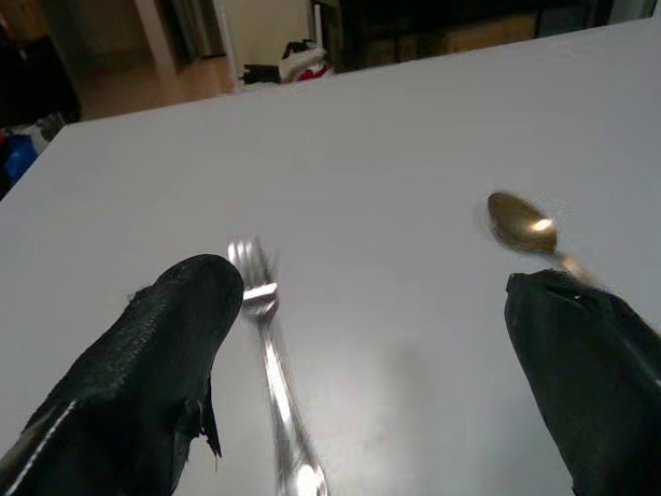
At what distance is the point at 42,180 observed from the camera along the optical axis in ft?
1.589

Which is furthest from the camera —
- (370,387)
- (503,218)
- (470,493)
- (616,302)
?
(503,218)

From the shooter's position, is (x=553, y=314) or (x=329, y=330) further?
(x=329, y=330)

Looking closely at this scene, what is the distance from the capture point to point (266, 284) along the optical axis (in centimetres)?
28.8

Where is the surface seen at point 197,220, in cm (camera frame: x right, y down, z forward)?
(-11.2, -2.3, 36.9)

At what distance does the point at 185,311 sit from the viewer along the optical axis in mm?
77

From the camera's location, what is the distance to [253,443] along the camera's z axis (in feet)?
0.641

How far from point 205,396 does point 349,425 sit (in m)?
0.128

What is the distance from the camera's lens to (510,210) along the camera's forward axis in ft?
0.985

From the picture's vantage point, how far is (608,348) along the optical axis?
6.9 centimetres

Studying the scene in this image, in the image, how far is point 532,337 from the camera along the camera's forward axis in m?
0.090

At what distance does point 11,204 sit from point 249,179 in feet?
0.806

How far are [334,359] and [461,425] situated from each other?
0.071 m

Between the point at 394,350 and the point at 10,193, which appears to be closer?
the point at 394,350

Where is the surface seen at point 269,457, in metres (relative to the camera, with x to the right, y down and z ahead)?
(-0.026, 0.091, 0.189)

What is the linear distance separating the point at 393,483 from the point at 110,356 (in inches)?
5.81

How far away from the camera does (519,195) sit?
1.111 feet

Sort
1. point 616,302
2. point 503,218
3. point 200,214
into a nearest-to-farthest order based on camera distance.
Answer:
point 616,302
point 503,218
point 200,214

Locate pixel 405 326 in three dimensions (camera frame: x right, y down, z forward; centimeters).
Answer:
(4.2, 4.4, 24.4)

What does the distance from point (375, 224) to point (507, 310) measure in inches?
9.10

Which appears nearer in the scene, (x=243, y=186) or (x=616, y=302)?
(x=616, y=302)

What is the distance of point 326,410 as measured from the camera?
8.10 inches
